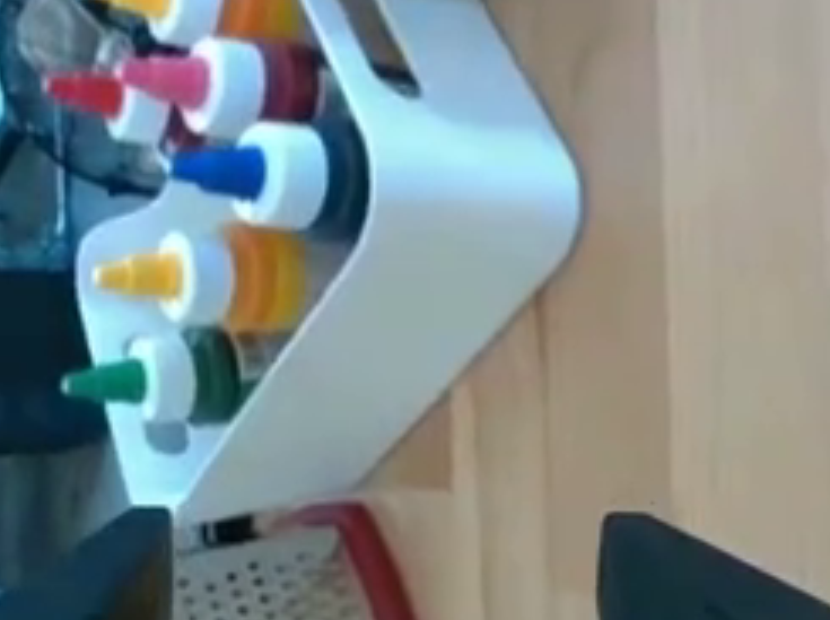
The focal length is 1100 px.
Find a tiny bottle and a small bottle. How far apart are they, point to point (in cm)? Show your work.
Tiny bottle: pixel (289, 174), depth ≈ 28.3 cm
Small bottle: pixel (228, 276), depth ≈ 33.0 cm
Gap in the image plane ≈ 2.9 cm
Depth gap = 33.0 − 28.3 = 4.7 cm
Straight-line distance = √(gap in the image plane² + depth gap²) = √(2.9² + 4.7²) = 5.5 cm
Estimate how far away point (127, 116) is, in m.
0.367
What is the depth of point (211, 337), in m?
0.355
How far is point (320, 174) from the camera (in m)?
0.287
